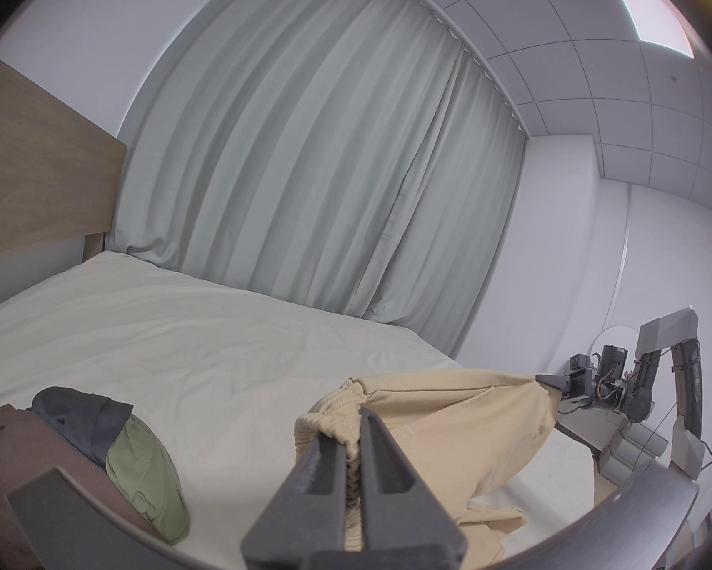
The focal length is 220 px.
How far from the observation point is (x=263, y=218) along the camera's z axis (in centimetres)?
99.8

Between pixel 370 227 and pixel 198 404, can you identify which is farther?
pixel 370 227

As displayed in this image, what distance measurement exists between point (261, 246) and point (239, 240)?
0.12 meters

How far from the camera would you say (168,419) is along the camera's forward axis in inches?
8.85

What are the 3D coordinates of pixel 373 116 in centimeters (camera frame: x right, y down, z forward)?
(10.5, -97.5, 107.4)

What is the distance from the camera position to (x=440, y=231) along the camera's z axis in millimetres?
1544

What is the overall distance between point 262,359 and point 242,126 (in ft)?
3.33

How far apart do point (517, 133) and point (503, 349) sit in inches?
91.05

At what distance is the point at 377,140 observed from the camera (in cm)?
114.8

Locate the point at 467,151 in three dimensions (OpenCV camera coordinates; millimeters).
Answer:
(885, -1061, 1459)

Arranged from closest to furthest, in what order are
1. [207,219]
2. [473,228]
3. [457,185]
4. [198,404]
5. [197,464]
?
[197,464]
[198,404]
[207,219]
[457,185]
[473,228]

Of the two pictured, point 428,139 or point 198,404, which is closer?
point 198,404

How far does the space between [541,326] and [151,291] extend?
260.0cm

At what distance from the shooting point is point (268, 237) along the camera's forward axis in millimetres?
1056

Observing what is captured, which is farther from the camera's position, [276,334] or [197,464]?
[276,334]

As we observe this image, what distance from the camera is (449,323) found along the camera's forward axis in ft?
6.25

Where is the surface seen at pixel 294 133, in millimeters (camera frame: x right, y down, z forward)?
(-296, -753, 923)

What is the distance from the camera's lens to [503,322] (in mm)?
1807

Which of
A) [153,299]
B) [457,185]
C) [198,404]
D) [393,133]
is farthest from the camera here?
[457,185]

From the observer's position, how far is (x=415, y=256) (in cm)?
149.6

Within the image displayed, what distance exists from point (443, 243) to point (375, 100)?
107.7cm

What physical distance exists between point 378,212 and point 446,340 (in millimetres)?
1383

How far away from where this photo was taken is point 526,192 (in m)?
1.86
